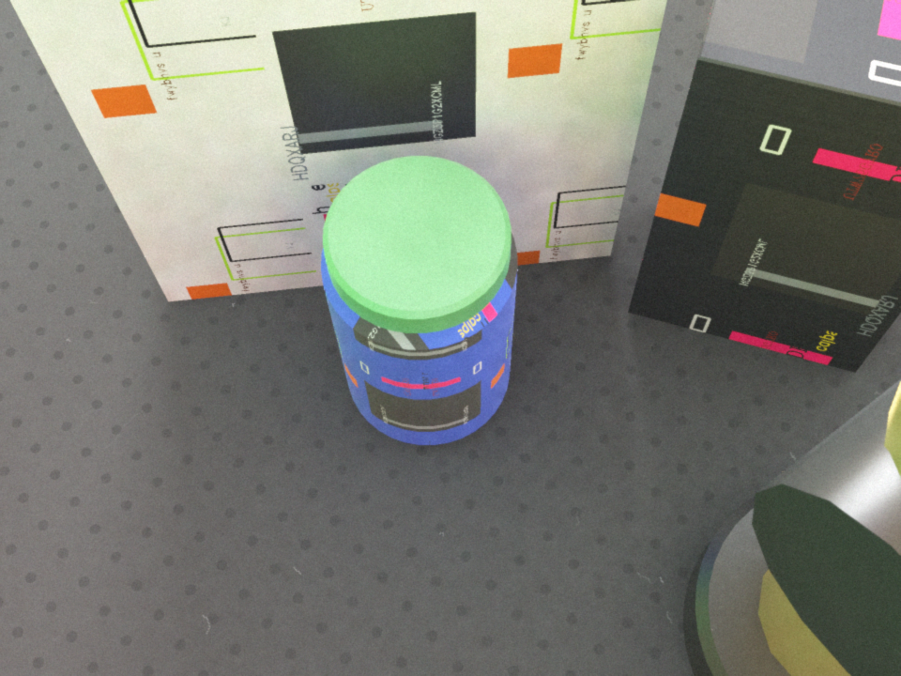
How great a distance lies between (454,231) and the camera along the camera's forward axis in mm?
387

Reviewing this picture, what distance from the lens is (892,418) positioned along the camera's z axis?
10.91 inches

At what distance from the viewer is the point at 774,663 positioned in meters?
0.408

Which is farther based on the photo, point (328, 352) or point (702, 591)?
point (328, 352)

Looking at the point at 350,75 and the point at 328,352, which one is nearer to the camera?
the point at 350,75

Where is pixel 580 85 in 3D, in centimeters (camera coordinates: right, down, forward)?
(4.6, -8.9, 40.4)

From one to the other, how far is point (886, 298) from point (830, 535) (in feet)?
0.593

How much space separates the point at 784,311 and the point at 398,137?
0.173 metres

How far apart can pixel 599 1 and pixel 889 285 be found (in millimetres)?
158

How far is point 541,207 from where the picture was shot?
0.475 m

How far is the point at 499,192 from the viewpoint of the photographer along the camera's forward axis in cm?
46.1

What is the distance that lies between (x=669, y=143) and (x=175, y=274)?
23.9cm

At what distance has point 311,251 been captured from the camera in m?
0.487

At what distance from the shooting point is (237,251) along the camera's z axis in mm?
480

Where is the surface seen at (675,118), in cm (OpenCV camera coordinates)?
(10.8, -10.6, 55.2)

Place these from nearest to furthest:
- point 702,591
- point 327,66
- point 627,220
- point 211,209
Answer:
1. point 327,66
2. point 702,591
3. point 211,209
4. point 627,220

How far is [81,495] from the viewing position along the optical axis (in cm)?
47.6
